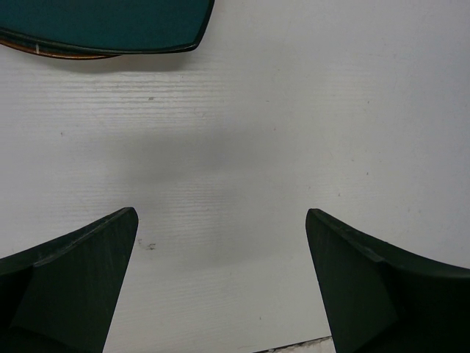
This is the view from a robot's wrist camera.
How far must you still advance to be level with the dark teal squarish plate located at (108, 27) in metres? 0.106 m.
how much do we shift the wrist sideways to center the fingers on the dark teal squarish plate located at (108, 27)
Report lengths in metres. 0.073 m left.
